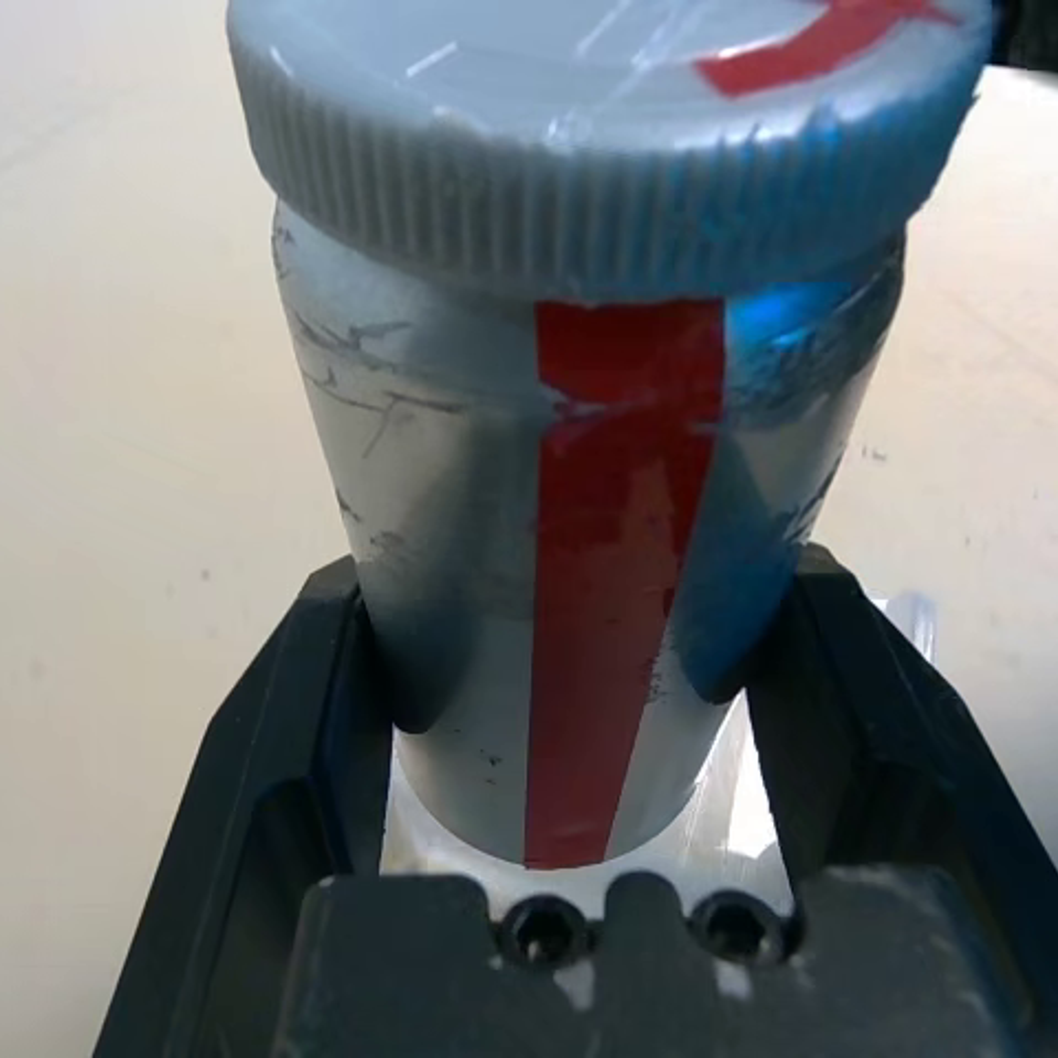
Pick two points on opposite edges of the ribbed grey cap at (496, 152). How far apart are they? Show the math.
Physical span ≈ 4.9 cm
Endpoints: (252, 152), (948, 152)
Span in pixels = 948 - 252 = 696 px
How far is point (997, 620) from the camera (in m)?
0.250
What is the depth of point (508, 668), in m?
0.093
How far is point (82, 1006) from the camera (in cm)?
16.8
